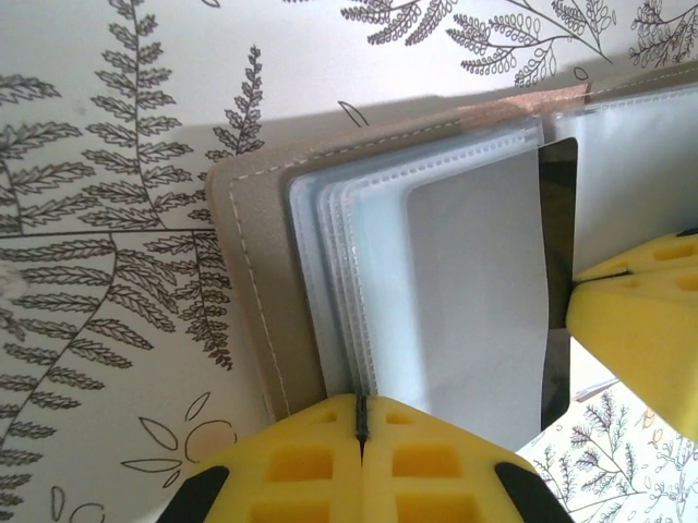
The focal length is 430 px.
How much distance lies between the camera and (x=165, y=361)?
80mm

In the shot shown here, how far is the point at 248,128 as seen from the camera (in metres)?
0.08

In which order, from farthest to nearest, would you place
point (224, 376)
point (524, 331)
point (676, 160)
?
point (676, 160), point (524, 331), point (224, 376)

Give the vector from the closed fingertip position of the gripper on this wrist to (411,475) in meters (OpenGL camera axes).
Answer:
(0.008, -0.001, 0.023)

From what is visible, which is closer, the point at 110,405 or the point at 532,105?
the point at 110,405

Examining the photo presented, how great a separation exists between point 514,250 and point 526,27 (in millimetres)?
56

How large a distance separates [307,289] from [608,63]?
11.5cm

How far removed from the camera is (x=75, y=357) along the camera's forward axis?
0.239 feet

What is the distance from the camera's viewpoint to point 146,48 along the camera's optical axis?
2.69 inches

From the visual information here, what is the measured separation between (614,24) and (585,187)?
0.169 feet

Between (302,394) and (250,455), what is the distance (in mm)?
22

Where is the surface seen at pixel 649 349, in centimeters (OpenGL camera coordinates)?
(7.1, -2.1, -10.0)

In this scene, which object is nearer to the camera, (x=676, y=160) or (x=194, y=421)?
(x=194, y=421)

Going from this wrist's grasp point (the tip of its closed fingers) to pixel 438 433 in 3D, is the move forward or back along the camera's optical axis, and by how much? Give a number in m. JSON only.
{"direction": "back", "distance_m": 0.022}

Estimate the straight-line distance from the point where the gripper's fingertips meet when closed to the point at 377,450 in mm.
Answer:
27

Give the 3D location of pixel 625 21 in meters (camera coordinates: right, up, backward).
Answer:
(0.081, 0.071, -0.124)

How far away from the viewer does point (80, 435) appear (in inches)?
2.98

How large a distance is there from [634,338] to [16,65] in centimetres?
13.4

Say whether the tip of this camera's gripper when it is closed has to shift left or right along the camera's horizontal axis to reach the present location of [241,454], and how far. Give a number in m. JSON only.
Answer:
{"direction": "left", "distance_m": 0.019}

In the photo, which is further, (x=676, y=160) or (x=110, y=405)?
(x=676, y=160)

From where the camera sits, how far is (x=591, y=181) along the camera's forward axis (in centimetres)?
11.5

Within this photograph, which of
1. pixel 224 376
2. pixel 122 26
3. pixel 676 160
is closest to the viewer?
pixel 122 26

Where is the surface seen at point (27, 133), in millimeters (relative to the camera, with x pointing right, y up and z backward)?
(-49, 19, -63)

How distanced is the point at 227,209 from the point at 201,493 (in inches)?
1.70

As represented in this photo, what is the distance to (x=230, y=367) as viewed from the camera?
0.09 metres

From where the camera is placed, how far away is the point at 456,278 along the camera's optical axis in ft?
0.32

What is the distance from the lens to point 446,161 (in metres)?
0.09
